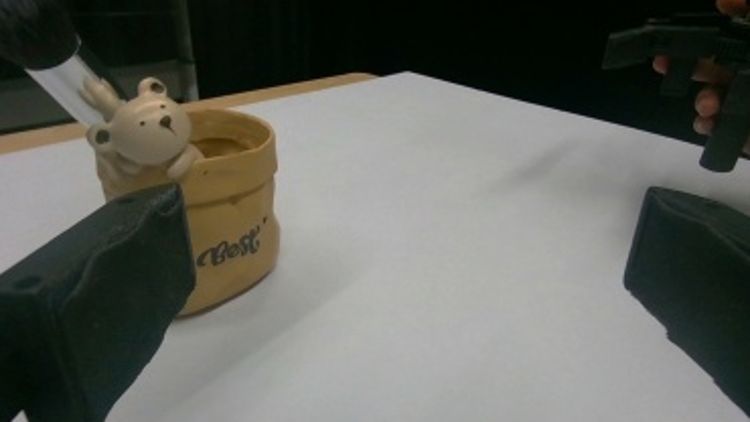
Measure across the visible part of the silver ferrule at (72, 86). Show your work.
Physical size ≈ 1.6 cm
Endpoints: (59, 101), (90, 69)
Size in pixels = √((90 − 59)² + (101 − 69)²) = 45 px
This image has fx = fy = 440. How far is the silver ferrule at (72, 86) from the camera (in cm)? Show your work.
Depth = focal length × physical size / size in pixels = 440 × 1.6 / 45 = 15.6 cm
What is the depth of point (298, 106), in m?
0.514
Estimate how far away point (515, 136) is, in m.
0.492
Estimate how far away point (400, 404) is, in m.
0.178
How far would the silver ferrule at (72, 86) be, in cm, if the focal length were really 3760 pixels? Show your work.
Depth = focal length × physical size / size in pixels = 3760 × 1.6 / 45 = 133.7 cm
